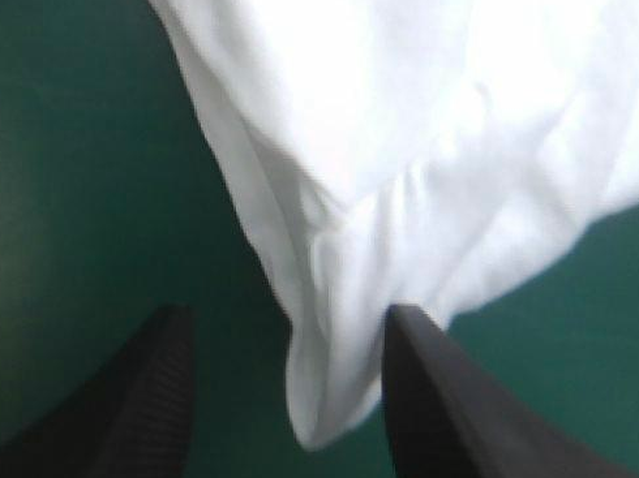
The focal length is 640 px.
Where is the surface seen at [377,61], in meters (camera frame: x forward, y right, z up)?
(0.117, 0.011, 0.033)

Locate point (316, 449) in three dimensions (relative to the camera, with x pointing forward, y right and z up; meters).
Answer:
(0.165, -0.001, -0.052)

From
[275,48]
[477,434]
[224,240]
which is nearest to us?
[477,434]

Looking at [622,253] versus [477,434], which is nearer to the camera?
[477,434]

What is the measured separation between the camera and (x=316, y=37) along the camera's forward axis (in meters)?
0.115

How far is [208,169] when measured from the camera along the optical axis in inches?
5.76

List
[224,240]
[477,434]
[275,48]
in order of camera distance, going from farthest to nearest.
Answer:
[224,240], [275,48], [477,434]

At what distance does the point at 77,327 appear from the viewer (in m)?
0.150

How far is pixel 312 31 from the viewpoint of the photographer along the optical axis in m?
0.115

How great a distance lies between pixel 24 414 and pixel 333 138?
0.329 feet

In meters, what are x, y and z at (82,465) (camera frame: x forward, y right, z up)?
(0.070, -0.025, -0.024)

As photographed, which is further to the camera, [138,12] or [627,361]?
[627,361]

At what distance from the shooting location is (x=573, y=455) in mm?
76

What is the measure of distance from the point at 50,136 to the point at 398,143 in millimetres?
77

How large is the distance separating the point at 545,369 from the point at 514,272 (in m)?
0.038

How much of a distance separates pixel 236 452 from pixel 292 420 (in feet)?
0.058

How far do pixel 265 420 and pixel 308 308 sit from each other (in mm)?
42

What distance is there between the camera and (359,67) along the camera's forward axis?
0.383 feet

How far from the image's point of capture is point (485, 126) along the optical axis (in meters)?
0.122

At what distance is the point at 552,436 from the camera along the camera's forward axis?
0.261 ft

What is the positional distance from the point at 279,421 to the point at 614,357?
8.7 centimetres

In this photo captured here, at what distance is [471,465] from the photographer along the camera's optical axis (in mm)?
75

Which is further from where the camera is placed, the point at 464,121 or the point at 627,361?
the point at 627,361
